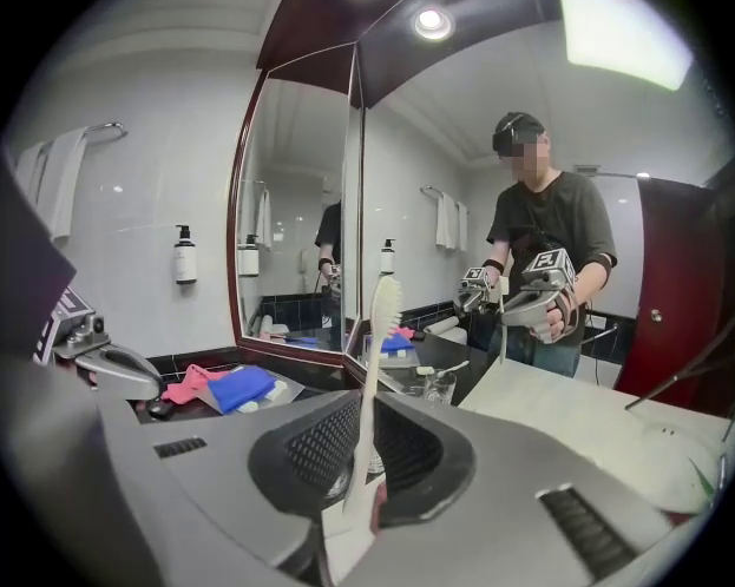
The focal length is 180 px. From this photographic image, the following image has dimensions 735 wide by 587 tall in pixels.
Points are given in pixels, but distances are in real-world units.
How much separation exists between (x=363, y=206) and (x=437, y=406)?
0.81 meters

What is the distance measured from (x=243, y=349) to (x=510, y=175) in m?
2.05

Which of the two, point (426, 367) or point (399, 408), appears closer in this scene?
point (399, 408)

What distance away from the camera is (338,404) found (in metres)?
0.08

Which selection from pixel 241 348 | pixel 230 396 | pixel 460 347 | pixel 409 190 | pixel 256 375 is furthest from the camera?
pixel 409 190

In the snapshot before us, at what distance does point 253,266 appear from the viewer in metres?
0.61

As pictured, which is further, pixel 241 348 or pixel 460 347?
pixel 460 347

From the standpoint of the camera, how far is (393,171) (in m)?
0.84

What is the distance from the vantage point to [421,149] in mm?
953

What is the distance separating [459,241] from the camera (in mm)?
1220

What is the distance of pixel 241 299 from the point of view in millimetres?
501

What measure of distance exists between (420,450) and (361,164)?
0.93 meters

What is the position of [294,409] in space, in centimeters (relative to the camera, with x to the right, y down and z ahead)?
(-3.6, 5.6, 7.3)

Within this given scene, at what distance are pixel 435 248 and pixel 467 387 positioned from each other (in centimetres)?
91.9

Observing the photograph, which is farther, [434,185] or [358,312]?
[434,185]

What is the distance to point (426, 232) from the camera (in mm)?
1061

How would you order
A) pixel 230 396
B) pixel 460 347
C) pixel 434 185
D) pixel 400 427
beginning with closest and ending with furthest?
pixel 400 427, pixel 230 396, pixel 460 347, pixel 434 185

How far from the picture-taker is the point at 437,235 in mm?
1120

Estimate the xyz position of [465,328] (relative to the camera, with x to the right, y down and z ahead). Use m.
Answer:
(0.924, 0.324, 1.532)

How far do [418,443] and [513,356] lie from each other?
32.98 inches

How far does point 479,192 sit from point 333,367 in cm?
175.3

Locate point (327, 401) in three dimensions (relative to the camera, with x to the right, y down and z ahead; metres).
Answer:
(-0.022, 0.059, 0.087)

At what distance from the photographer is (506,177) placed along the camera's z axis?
1104 mm
